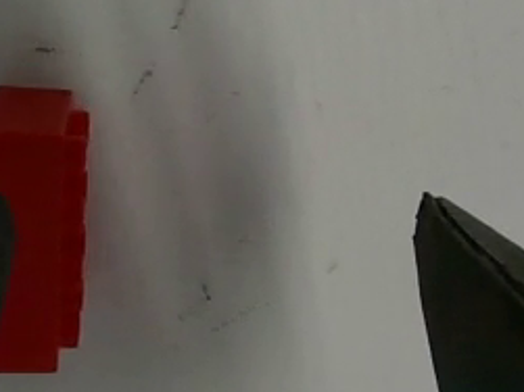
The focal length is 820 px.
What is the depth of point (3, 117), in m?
0.185
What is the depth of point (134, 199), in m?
0.221
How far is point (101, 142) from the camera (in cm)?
21.4
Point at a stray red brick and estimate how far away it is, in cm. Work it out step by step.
Position in the image: (32, 230)
Edges: (32, 88), (32, 372)
Apparent size = 372 - 88 = 284 px
Physical size ≈ 6.9 cm
Distance from the camera = focal length * physical size / apparent size = 820 * 6.9 / 284 = 19.9 cm
